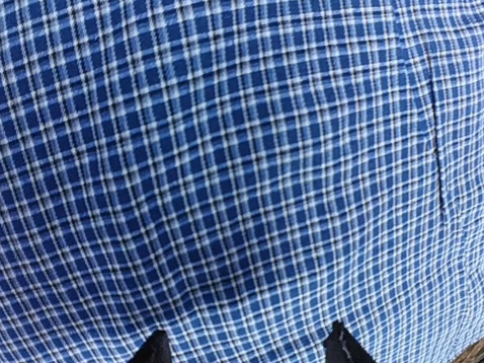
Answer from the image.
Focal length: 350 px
- How big is the gap between the gripper tips and the check cloth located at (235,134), in centimetres?
- My estimate: 6.1 cm.
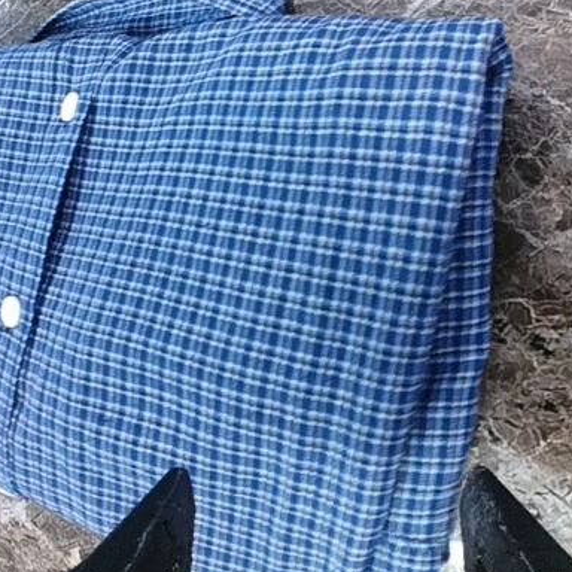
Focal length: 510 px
- How big is the gap between the gripper tips and the check cloth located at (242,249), in centimetres?
- My estimate: 8.6 cm.
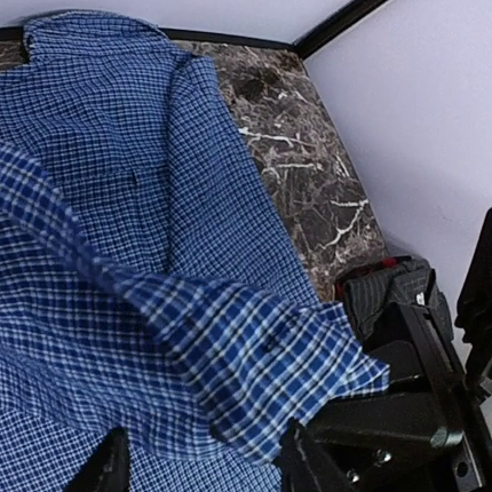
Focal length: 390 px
- How big is the gap between the gripper tips and the blue-check shirt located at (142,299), in centimetres?
- My estimate: 5.0 cm.
